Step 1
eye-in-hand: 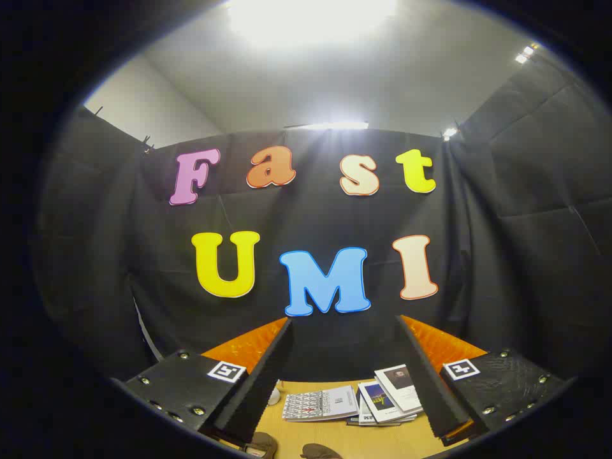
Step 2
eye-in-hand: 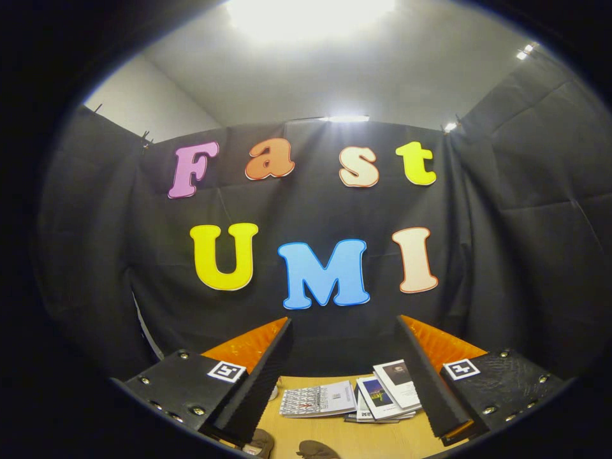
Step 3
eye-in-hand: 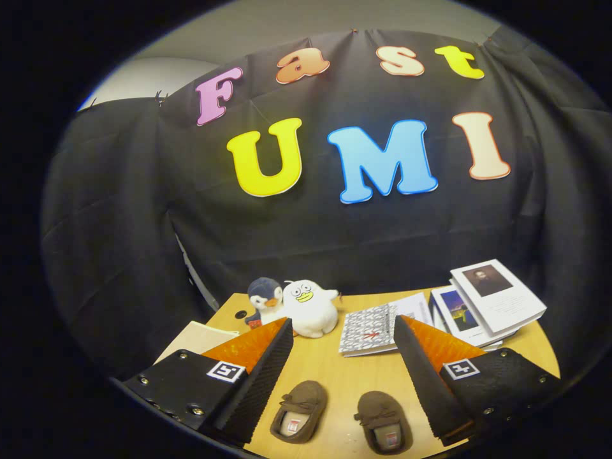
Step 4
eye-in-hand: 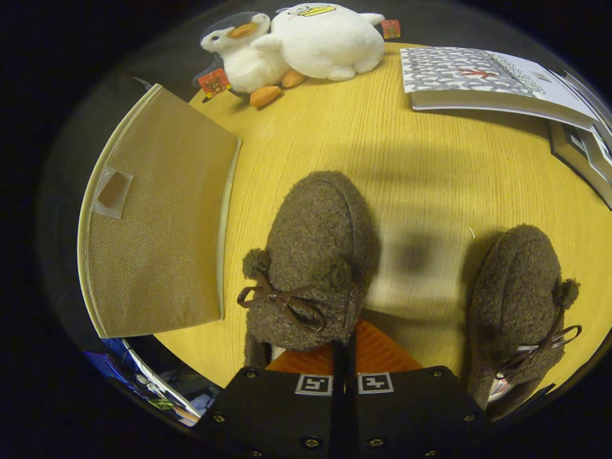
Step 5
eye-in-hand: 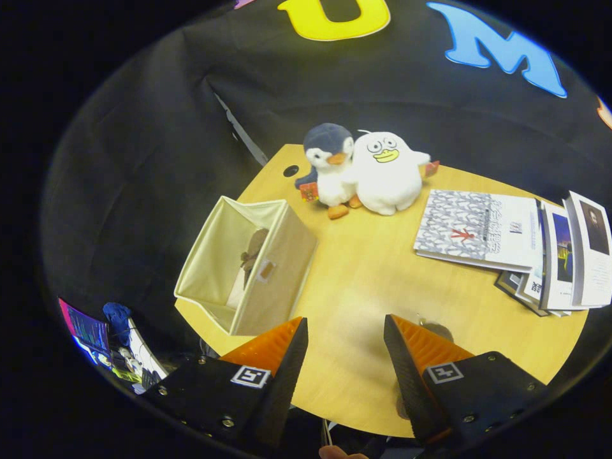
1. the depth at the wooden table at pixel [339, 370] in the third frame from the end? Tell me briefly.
Maybe 39.9 cm.
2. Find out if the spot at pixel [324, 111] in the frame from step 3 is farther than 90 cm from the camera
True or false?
false
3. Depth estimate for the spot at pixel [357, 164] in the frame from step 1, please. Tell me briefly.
Its depth is about 88.3 cm.
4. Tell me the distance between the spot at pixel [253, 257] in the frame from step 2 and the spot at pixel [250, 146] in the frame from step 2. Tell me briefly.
Looks like 60.0 cm.
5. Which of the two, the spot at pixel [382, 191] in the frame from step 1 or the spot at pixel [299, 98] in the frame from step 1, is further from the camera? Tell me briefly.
Probably the spot at pixel [299, 98] in the frame from step 1.
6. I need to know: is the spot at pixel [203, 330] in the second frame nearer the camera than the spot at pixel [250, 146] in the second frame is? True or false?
true
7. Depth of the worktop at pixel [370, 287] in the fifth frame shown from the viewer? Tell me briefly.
Roughly 38.6 cm.
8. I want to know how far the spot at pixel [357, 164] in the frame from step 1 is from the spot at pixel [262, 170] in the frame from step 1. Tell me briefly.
Estimated: 43.2 cm.
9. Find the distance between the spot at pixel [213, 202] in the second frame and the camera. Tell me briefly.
Estimated at 87.6 cm.
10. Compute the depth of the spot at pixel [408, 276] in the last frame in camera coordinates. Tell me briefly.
About 36.4 cm.
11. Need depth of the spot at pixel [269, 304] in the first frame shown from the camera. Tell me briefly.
Approximately 78.5 cm.
